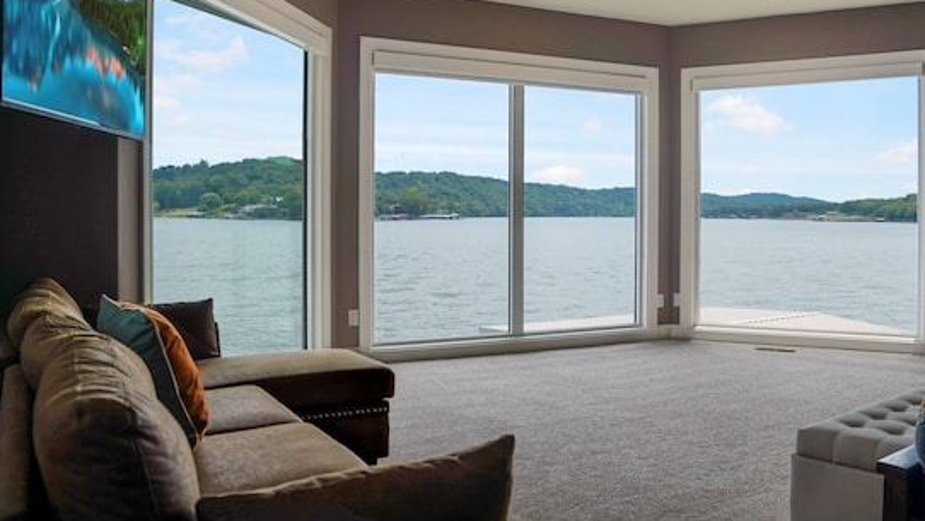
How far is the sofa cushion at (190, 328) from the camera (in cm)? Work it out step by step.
Edge pixels: (148, 305), (214, 305)
Real span ≈ 27.2 cm
Span in pixels = 214 - 148 = 66 px
Focal length ≈ 820 px
Distance from the camera = focal length × real span / span in pixels = 820 × 27.2 / 66 = 337.9 cm
